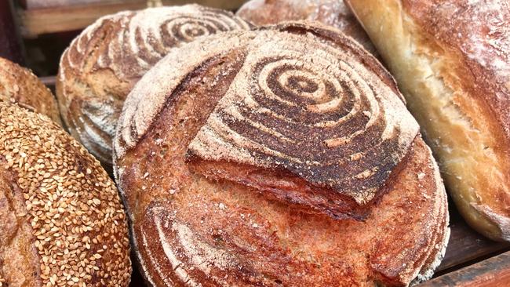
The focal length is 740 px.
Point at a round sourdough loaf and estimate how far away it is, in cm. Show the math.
Position in the image: (124, 64)
Edge pixels: (63, 116), (196, 5)
Size in the image = √((196 − 63)² + (116 − 5)²) = 173 px
Real size ≈ 18.0 cm
Depth = focal length × real size / size in the image = 740 × 18.0 / 173 = 77.0 cm
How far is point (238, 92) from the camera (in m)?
0.626
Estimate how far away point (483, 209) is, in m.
0.702
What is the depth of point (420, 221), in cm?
63.2
